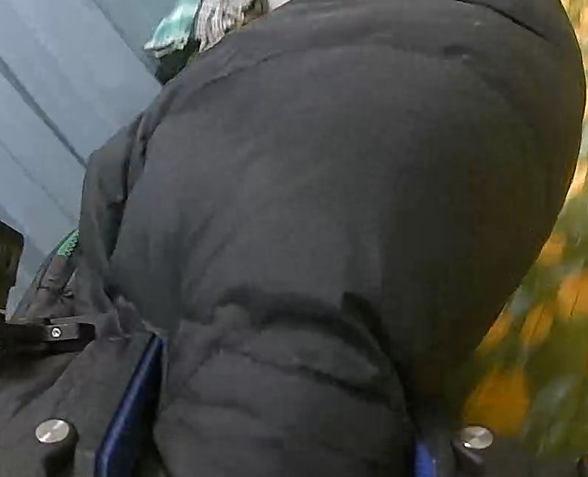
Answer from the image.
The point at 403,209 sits 0.097 meters from the camera.
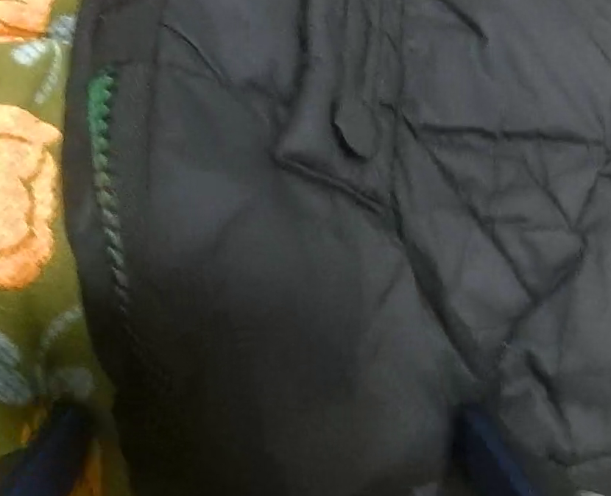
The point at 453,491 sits 0.086 meters from the camera.
